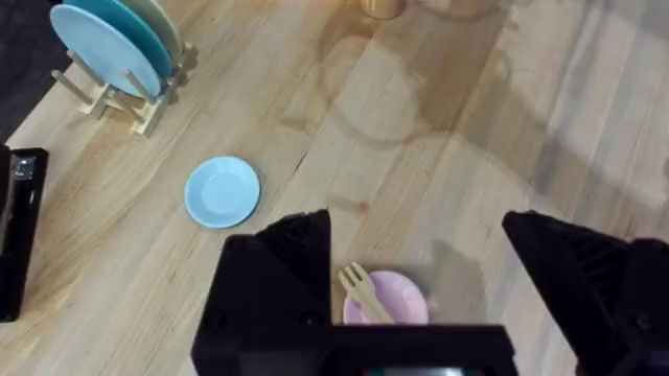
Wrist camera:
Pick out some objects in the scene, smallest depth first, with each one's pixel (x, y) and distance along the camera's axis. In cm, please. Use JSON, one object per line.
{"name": "large light blue plate", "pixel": [116, 14], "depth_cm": 35.3}
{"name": "wooden fork", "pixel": [356, 282], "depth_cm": 36.3}
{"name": "pink plate", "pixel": [401, 299], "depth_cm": 36.6}
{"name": "large light blue plate", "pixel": [106, 50], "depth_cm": 38.0}
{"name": "beige plate", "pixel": [175, 43], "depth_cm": 40.5}
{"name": "small blue plate", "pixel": [223, 191], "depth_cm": 40.9}
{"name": "wooden dish rack", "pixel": [104, 95], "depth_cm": 43.5}

